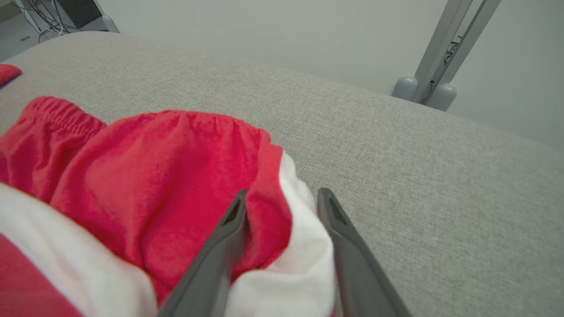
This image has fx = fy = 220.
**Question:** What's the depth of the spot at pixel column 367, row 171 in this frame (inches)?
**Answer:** 6 inches.

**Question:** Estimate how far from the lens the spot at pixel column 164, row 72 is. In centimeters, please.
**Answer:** 25 centimeters.

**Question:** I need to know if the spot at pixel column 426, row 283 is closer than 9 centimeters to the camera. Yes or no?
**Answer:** No.

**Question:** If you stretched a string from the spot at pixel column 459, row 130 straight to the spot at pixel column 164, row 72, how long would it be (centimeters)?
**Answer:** 31 centimeters.

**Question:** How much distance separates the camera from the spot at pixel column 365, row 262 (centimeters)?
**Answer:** 7 centimeters.

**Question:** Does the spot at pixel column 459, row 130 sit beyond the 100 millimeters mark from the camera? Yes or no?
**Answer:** Yes.

